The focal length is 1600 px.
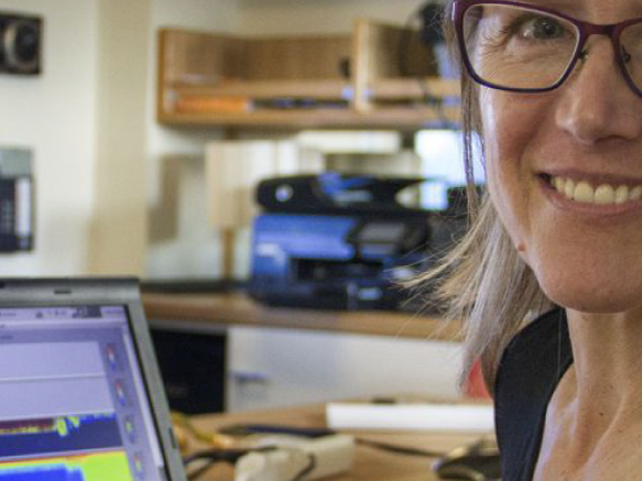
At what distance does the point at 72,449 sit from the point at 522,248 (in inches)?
17.7

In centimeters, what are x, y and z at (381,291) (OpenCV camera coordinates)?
(16, 14, 430)

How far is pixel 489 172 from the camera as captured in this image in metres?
1.13

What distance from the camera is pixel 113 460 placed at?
1.37 metres

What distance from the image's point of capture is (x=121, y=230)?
17.1ft

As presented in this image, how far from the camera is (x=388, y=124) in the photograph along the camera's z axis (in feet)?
16.0

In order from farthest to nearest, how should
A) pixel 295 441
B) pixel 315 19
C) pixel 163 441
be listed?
pixel 315 19, pixel 295 441, pixel 163 441

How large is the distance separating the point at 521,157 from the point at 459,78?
0.17 m

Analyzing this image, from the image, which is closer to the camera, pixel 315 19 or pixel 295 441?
pixel 295 441

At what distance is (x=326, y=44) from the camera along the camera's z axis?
17.4 ft

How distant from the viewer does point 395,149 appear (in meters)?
5.06

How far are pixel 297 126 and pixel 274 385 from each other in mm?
1218

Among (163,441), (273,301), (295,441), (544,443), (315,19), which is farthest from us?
(315,19)

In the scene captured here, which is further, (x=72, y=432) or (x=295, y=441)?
(x=295, y=441)

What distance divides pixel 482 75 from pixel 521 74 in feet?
0.13

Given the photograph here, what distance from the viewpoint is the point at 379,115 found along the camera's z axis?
4718 mm

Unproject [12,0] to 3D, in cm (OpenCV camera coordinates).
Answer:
(-95, -74, 492)

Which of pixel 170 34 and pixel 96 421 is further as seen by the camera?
pixel 170 34

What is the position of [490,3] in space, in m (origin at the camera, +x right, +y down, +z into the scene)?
(0.11, -0.15, 1.03)

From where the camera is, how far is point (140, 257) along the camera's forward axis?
16.9 ft

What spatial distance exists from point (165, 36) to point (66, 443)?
3.86 metres

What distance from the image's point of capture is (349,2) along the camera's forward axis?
527 centimetres

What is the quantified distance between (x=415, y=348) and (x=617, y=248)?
10.3 feet
